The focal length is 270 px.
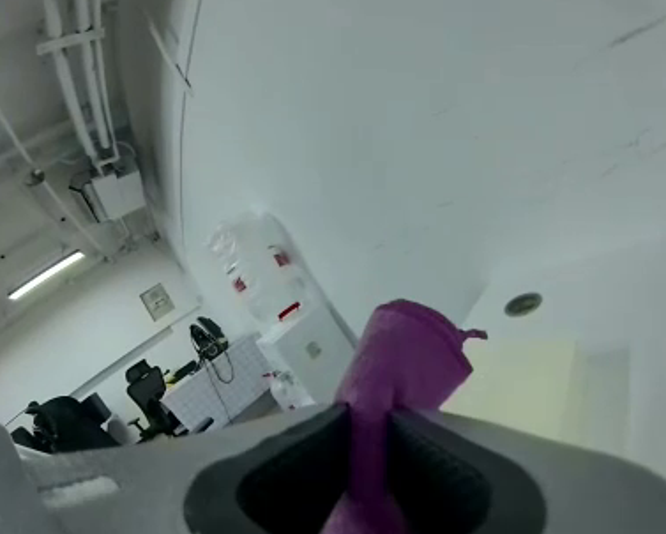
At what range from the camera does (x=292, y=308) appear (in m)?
1.155

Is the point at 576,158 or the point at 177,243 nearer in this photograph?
the point at 576,158

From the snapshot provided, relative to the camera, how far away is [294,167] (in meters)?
0.885

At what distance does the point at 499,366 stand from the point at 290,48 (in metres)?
0.871

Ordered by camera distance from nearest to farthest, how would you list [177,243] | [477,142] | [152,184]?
[477,142] → [152,184] → [177,243]

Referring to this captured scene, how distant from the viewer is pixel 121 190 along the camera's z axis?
2.693m

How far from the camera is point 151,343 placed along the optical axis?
4411 millimetres

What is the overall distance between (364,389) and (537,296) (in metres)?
0.441

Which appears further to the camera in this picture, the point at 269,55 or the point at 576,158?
the point at 269,55

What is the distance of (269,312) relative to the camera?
1138 millimetres

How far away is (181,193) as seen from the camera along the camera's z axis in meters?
2.379

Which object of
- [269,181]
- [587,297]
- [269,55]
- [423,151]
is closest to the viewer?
[587,297]

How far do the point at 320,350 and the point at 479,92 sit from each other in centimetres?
102.8

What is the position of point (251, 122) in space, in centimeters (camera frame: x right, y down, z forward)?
(-31.8, -54.8, 94.4)

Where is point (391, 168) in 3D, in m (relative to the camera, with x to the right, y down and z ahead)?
(0.136, -0.236, 0.606)

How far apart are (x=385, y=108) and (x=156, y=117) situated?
2.430 m

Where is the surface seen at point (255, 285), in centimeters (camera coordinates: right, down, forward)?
(-32.7, 7.7, 110.6)

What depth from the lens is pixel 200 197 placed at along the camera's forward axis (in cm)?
190.8

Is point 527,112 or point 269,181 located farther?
point 269,181

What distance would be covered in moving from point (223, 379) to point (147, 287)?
3.458 meters

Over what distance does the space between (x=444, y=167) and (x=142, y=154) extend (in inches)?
146.04

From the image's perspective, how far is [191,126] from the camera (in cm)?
143.4

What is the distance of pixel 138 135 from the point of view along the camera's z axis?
2600mm
